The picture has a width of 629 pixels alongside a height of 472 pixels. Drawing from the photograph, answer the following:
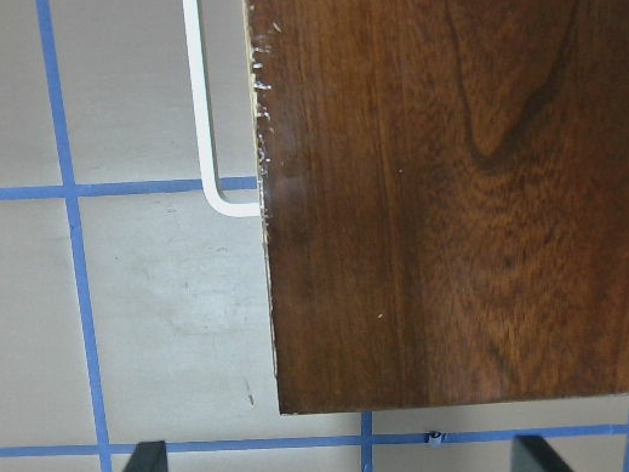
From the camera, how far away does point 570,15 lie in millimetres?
240

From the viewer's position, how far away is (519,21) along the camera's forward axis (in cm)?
24.0

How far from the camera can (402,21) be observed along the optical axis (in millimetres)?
239

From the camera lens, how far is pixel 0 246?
0.464 m

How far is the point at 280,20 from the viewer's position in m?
0.237

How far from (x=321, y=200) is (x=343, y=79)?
5.3 cm

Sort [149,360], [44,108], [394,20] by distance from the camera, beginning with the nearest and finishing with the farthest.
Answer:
1. [394,20]
2. [44,108]
3. [149,360]

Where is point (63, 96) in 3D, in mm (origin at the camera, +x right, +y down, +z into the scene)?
(-199, -111, 441)

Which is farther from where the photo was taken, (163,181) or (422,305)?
(163,181)

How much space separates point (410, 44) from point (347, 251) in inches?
3.68

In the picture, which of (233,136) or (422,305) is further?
(233,136)

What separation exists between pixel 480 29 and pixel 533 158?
6.0 cm

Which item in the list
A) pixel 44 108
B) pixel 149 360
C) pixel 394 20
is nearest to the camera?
pixel 394 20

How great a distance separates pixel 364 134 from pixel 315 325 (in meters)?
0.091

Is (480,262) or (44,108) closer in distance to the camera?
(480,262)

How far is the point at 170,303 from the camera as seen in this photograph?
1.572 feet

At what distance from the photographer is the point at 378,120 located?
9.73 inches

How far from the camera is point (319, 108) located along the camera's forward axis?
245 millimetres

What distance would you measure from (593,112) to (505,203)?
5.2cm

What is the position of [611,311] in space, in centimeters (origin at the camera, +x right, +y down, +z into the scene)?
(13.9, 3.5, 26.9)

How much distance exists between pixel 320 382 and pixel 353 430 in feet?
0.856

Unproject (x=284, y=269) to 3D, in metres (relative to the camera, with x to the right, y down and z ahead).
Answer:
(-0.014, 0.016, 0.260)

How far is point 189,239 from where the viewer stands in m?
0.468
